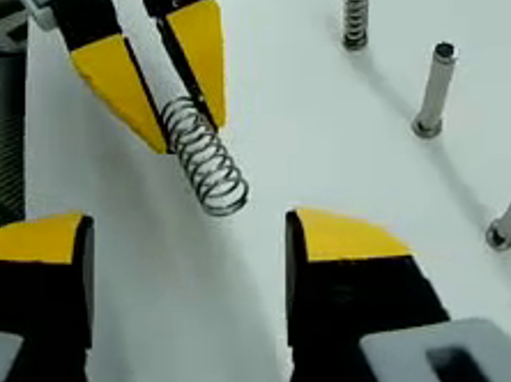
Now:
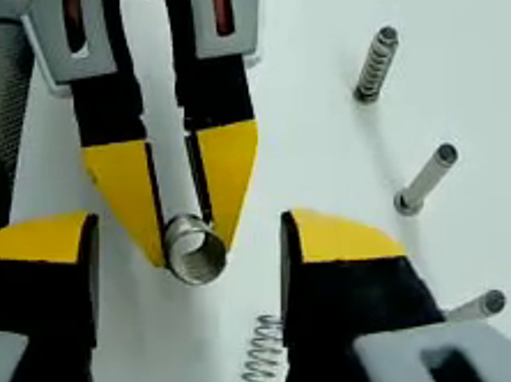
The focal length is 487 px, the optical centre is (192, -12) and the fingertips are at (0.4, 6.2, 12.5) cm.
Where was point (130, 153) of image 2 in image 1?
[112, 48]
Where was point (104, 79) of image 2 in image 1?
out of view
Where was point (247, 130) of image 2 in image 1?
[208, 8]
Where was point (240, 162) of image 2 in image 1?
[212, 40]
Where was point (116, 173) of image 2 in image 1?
[105, 70]
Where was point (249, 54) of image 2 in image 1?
out of view
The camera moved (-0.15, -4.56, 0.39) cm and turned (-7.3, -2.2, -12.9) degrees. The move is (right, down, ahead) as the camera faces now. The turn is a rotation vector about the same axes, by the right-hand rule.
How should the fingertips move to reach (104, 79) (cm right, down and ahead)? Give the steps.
Match in image 1: out of view, so can't triangulate
Estimated depth ≈ 15.2 cm
Right of the camera = (x − centre x) × depth / focal length = (104 − 192) × 15.2 / 487 = -2.7 cm
Down from the camera = (y − centre y) × depth / focal length = (79 − (-12)) × 15.2 / 487 = 2.8 cm
Offset = (right, down, depth) − fingertips = (-2.7, 2.8, 15.2) − (0.4, 6.2, 12.5) = (-3.1, -3.4, 2.7) cm
Between the fingers? no
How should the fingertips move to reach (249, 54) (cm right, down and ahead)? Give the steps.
Match in image 1: out of view, so can't triangulate
Estimated depth ≈ 16.2 cm
Right of the camera = (x − centre x) × depth / focal length = (249 − 192) × 16.2 / 487 = 1.9 cm
Down from the camera = (y − centre y) × depth / focal length = (54 − (-12)) × 16.2 / 487 = 2.2 cm
Offset = (right, down, depth) − fingertips = (1.9, 2.2, 16.2) − (0.4, 6.2, 12.5) = (1.5, -4.0, 3.7) cm
Between the fingers? no
